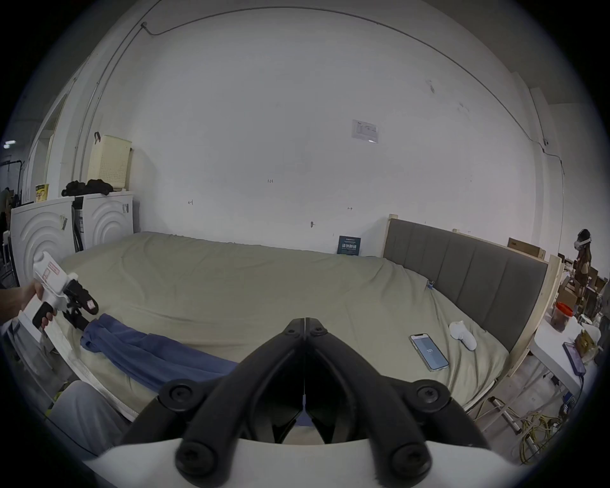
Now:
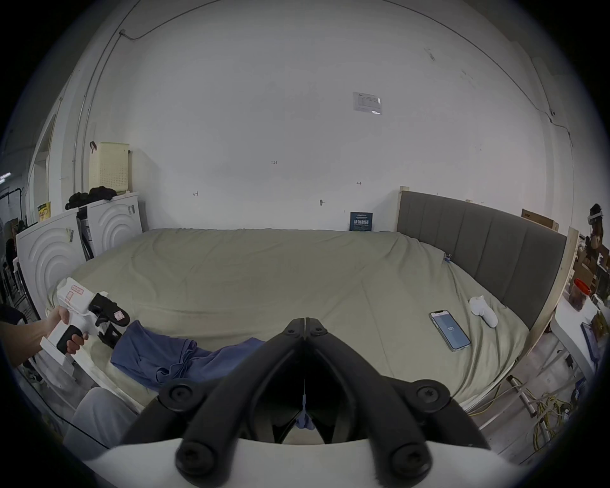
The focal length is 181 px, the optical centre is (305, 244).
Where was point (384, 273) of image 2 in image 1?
[368, 296]
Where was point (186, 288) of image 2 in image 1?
[175, 295]
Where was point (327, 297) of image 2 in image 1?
[312, 315]
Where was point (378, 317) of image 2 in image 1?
[359, 337]
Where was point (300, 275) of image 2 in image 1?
[287, 293]
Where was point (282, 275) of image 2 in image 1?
[270, 291]
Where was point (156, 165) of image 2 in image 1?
[155, 168]
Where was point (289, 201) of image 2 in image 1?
[280, 220]
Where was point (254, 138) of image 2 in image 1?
[253, 155]
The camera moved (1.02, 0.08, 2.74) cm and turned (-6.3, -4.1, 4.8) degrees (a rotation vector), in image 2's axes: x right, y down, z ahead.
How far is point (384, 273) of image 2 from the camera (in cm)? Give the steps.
Same point in image 1: (368, 296)
Lens distortion: too large to triangulate
Depth ≈ 59.9 cm
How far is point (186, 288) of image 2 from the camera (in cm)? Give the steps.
Same point in image 1: (175, 295)
Lens distortion: too large to triangulate
Depth ≈ 47.1 cm
